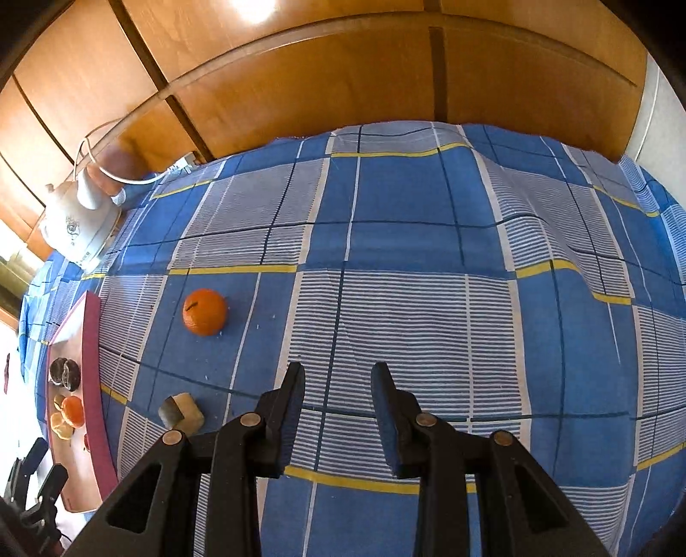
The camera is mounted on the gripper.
does the spot at pixel x=341, y=408 sit closer to the lens than the spot at pixel x=321, y=241 does
Reply YES or NO.

YES

Tell me how far into the scene the spot at pixel x=257, y=396 sits, measured from the camera. Roughly is fine.

As far as I can tell, the spot at pixel x=257, y=396 is 18 cm from the camera.

Does the spot at pixel x=442, y=380 sit beyond the 10 cm mark from the camera? Reply YES or NO.

YES

Report the depth value at the spot at pixel x=354, y=97. Roughly is fine.

Relative to the camera, the spot at pixel x=354, y=97 sits at a depth of 28 cm.

